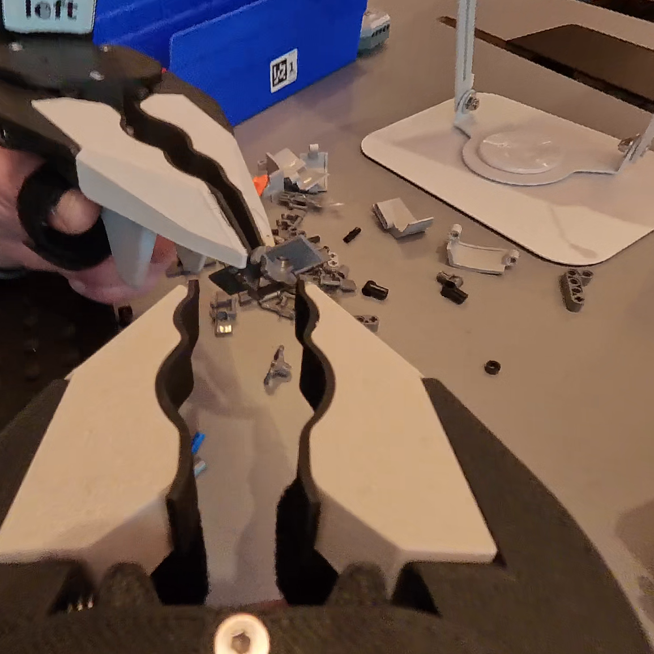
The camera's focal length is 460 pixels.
From this vantage point, how far off is the spot at <580, 178>? Roughly is fine. -> Roughly 40 cm.
How much distance lies between the spot at <498, 362> and the spot at <598, 418>, point to point? Roughly is fine. -> They're about 5 cm apart.
What's the camera's distance to the spot at <442, 152>? Roughly is fine. -> 42 cm.
depth of the spot at <585, 304> relative to the spot at <598, 418>, how much more
Roughly is fine. -> Looks like 5 cm.
Give an estimate of the distance between the spot at <442, 152> and the spot at <377, 257>. Roughly is fine. -> They're about 15 cm apart.
Can you see whether the spot at <467, 215> or the spot at <498, 362> is farther from the camera? -> The spot at <467, 215> is deeper.
